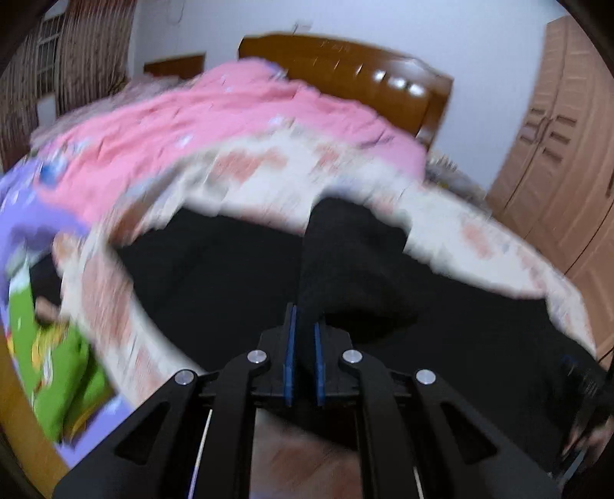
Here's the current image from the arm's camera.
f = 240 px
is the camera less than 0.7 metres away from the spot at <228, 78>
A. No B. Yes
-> A.
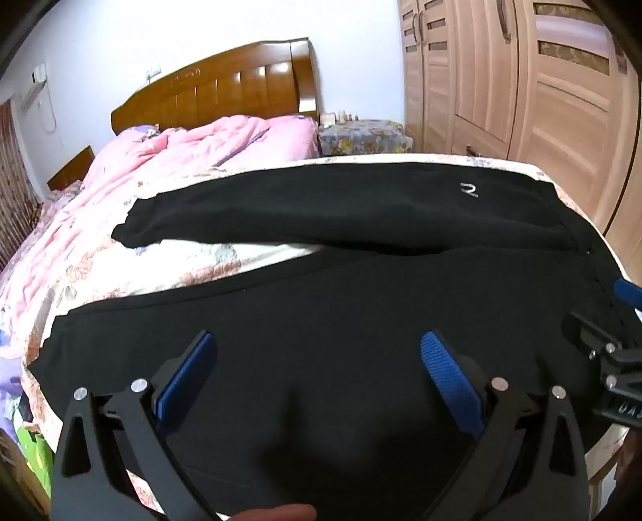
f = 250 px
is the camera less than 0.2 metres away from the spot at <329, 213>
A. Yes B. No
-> B.
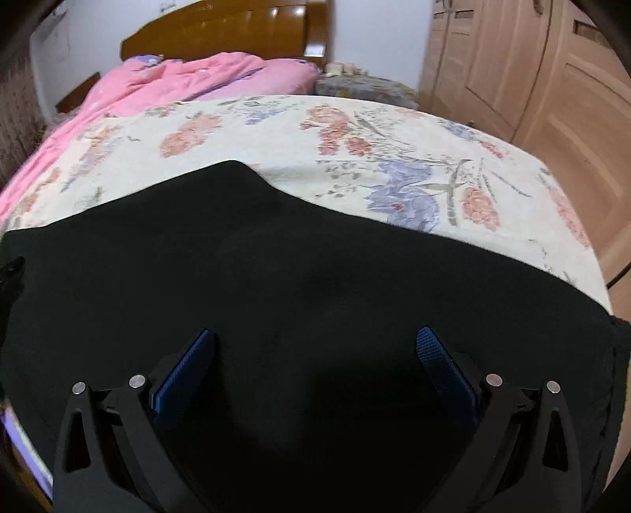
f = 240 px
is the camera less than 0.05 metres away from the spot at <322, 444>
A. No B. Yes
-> A.
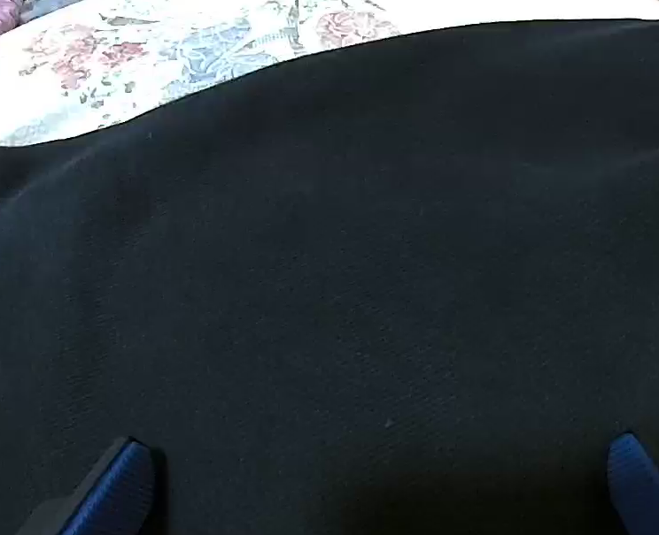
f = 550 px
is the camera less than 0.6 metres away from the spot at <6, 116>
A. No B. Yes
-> B.
